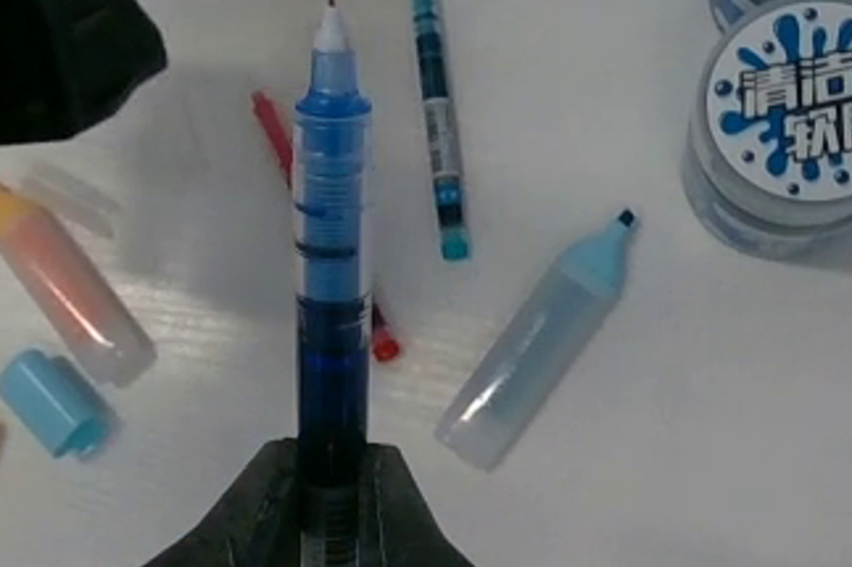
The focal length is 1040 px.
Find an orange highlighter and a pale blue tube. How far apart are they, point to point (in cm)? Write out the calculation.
Orange highlighter: pixel (51, 265), depth ~ 40.4 cm
Pale blue tube: pixel (555, 323), depth ~ 35.5 cm
Gap in the image plane ~ 18.9 cm
Depth gap = 40.4 - 35.5 = 4.9 cm
Distance = sqrt(gap in the image plane**2 + depth gap**2) = sqrt(18.9**2 + 4.9**2) = 19.5 cm
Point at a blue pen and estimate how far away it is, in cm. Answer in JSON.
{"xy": [428, 1], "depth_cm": 38.4}
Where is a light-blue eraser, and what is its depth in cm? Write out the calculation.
Location: (51, 396)
Opposite edges: (15, 358), (98, 450)
Apparent span = sqrt((98 - 15)**2 + (450 - 358)**2) = 124 px
True span ~ 4.7 cm
Depth = focal length * true span / apparent span = 1040 * 4.7 / 124 = 39.4 cm
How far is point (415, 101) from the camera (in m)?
0.386
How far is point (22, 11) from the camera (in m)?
0.245
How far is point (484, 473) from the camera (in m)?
0.366
